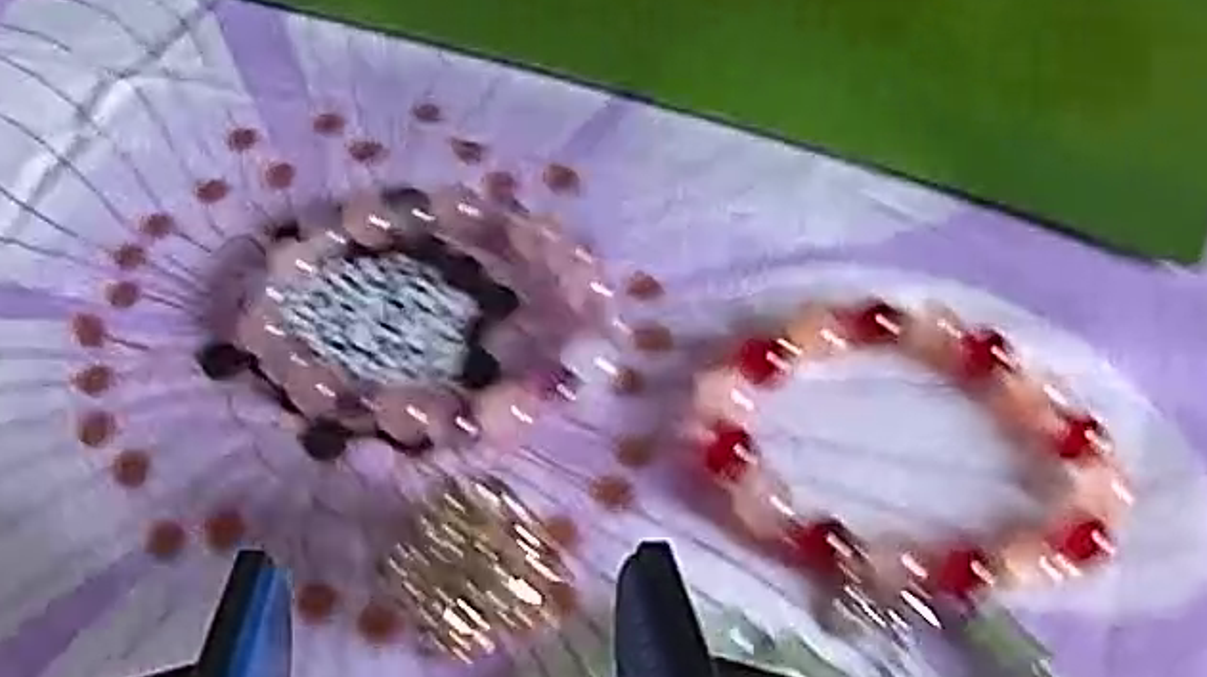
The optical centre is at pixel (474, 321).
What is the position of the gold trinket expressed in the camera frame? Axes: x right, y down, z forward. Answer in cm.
(0.2, 3.8, 15.6)
